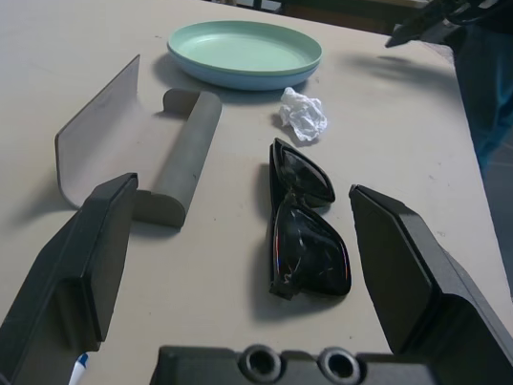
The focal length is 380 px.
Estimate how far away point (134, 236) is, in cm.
24.3
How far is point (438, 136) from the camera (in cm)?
38.8
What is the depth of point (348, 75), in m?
0.497
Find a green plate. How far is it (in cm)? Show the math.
Position in the image: (241, 47)
Edge pixels: (169, 40), (321, 54)
Apparent size = √((321 − 169)² + (54 − 40)²) = 153 px
Real size ≈ 19.2 cm
Depth = focal length × real size ÷ apparent size = 380 × 19.2 ÷ 153 = 47.7 cm
